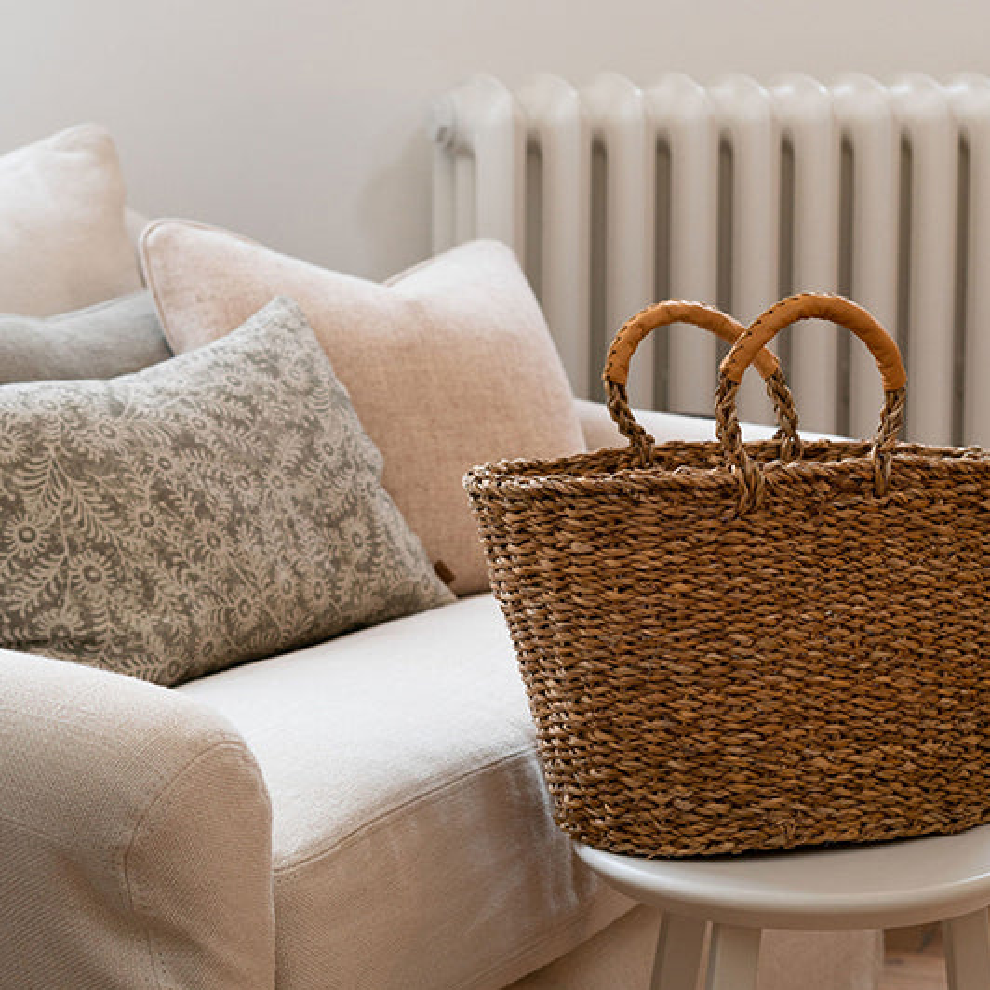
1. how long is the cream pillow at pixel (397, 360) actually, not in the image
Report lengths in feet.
1.6 feet.
